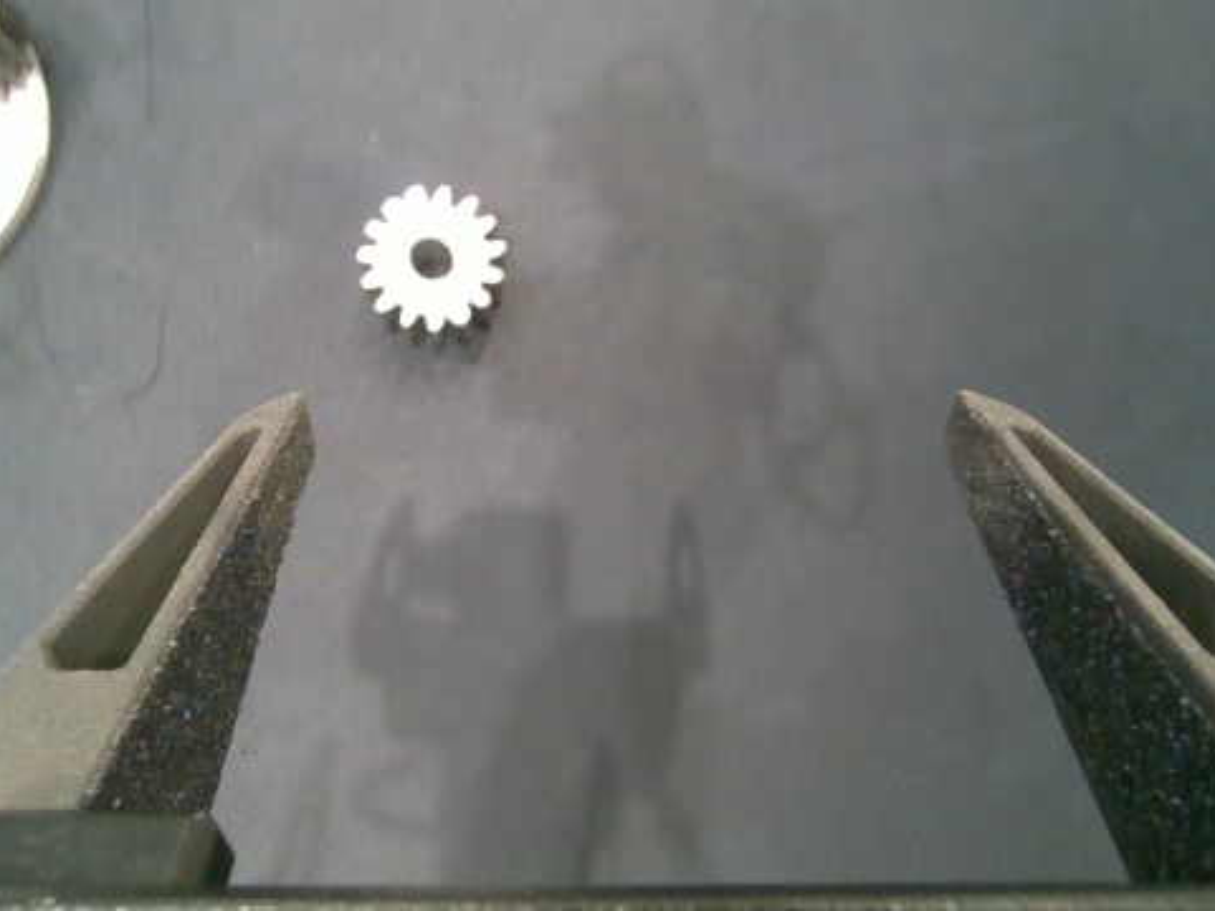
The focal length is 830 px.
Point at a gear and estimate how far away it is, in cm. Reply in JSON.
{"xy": [431, 254], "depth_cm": 29.6}
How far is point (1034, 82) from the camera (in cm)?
33.7
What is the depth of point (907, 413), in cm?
32.3
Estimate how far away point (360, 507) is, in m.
0.30
